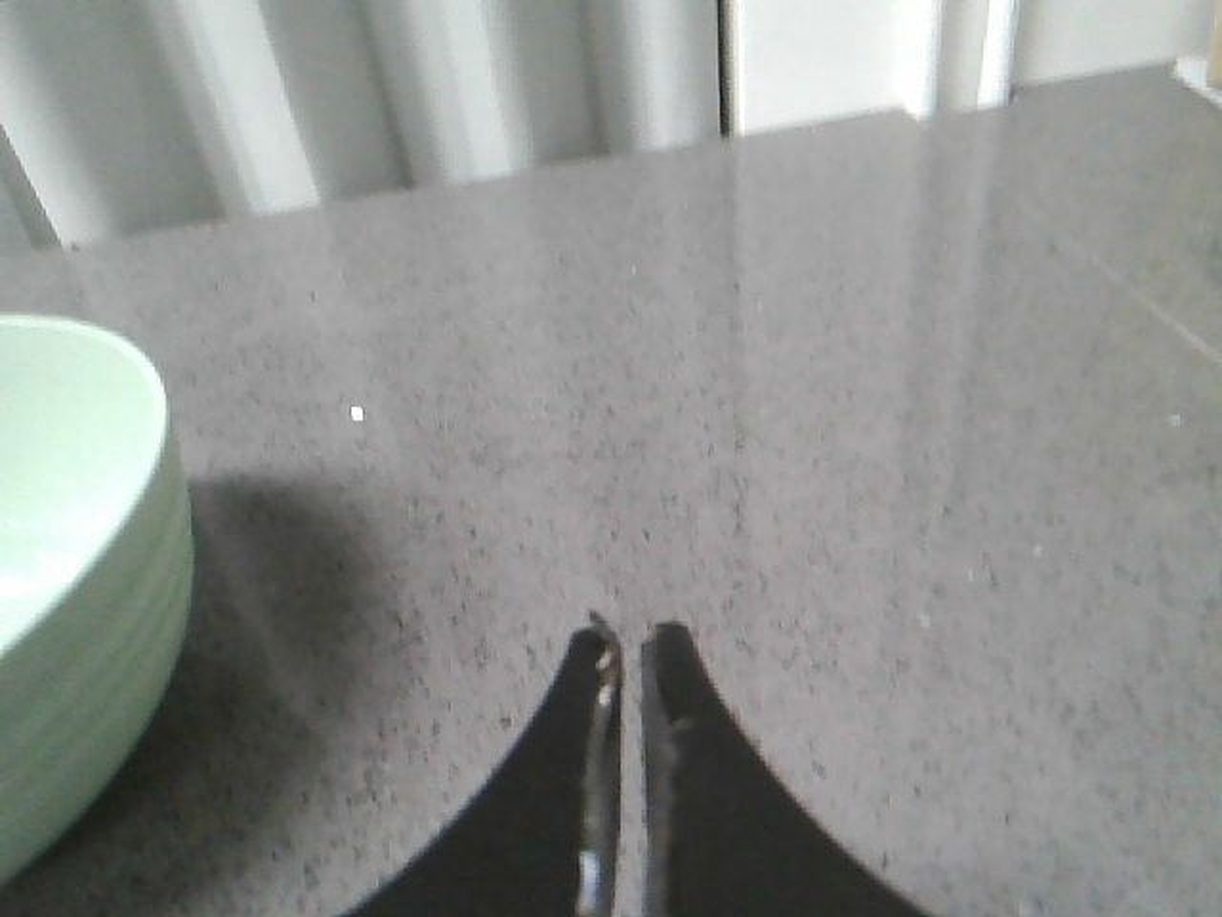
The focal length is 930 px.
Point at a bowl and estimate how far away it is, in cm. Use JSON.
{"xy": [77, 575], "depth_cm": 19.9}
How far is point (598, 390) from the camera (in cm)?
40.4
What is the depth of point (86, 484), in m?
0.31
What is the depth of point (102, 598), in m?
0.21
